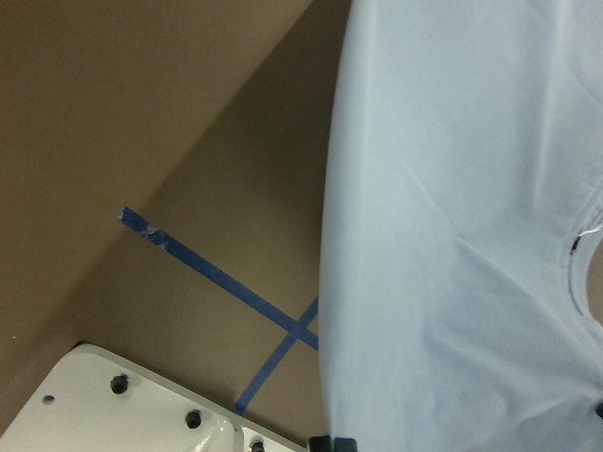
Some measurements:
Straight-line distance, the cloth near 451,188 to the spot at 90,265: twenty-four centimetres.
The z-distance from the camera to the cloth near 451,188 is thirty-one centimetres.
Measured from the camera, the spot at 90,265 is twenty-six centimetres away.
